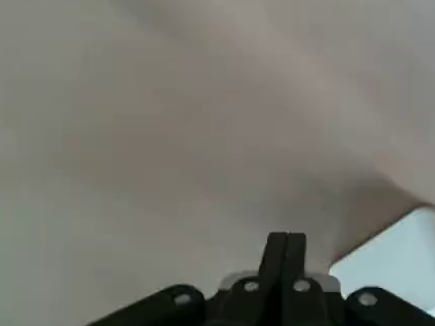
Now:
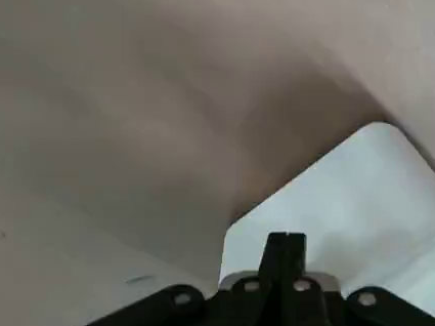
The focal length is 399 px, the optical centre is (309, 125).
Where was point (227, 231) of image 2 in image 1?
[331, 268]
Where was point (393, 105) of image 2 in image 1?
[433, 196]
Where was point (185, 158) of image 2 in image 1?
[306, 229]
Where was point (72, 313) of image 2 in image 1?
hidden
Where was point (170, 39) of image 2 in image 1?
[298, 173]
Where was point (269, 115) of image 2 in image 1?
[355, 205]
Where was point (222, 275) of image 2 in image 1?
hidden
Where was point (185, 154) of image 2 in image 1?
[306, 226]
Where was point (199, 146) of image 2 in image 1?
[313, 222]
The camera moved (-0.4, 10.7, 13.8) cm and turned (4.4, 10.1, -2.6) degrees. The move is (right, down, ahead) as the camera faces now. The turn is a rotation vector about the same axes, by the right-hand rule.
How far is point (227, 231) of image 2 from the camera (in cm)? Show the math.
Match in image 1: (331, 268)
Lens distortion: small
Corrected for the turn = (331, 268) rotated by (-4.4, -10.1, 2.6) degrees = (252, 304)
Parallax in y = 304 − 231 = 73 px
Pixels from centre = 304 − 125 = 179 px
Depth = (focal length × move down − pixels from centre × move ahead) ÷ parallax = (399 × 10.7 − 179 × 13.8) ÷ 73 = (4269.3 − 2470.2) ÷ 73 = 1799.1 ÷ 73 = 24.6 cm
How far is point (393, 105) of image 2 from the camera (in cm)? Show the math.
Match in image 1: (433, 196)
Lens distortion: small
Corrected for the turn = (433, 196) rotated by (-4.4, -10.1, 2.6) degrees = (357, 229)
Parallax in y = 229 − 105 = 124 px
Pixels from centre = 229 − 125 = 104 px
Depth = (focal length × move down − pixels from centre × move ahead) ÷ parallax = (399 × 10.7 − 104 × 13.8) ÷ 124 = (4269.3 − 1435.2) ÷ 124 = 2834.1 ÷ 124 = 22.9 cm
